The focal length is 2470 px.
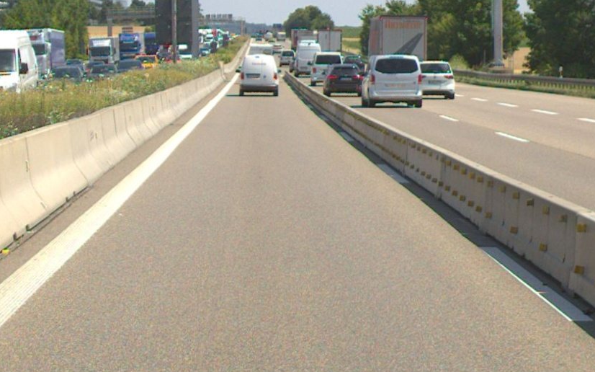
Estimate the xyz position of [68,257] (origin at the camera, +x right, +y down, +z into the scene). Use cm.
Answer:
(-177, 55, 1906)

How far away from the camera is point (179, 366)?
12538 mm

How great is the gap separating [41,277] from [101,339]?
12.6 ft

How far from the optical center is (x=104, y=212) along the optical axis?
25.0 meters

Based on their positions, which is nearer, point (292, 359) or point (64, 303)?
point (292, 359)

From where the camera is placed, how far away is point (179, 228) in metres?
22.9

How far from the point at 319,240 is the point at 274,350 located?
8.15 metres

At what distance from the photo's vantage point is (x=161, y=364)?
12.5 metres

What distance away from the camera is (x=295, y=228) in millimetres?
22778

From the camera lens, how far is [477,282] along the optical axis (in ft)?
56.6

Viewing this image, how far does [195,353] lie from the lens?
12.9 metres

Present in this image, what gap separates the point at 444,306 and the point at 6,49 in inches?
2341

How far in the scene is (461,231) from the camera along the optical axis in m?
22.7

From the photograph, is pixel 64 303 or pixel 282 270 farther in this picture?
pixel 282 270

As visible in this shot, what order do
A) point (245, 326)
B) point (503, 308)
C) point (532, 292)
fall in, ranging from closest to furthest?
1. point (245, 326)
2. point (503, 308)
3. point (532, 292)

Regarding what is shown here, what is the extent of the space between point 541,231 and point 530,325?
565 cm

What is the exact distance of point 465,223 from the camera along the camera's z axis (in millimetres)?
23925

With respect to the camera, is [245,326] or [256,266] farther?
[256,266]

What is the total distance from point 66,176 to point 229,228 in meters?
3.48

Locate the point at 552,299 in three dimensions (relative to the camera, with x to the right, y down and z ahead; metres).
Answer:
(1.65, 0.73, 16.05)

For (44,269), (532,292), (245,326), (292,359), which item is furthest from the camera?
(44,269)

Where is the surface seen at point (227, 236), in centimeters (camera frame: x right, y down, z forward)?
(-62, 44, 2170)

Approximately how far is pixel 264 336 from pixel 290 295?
7.99 feet
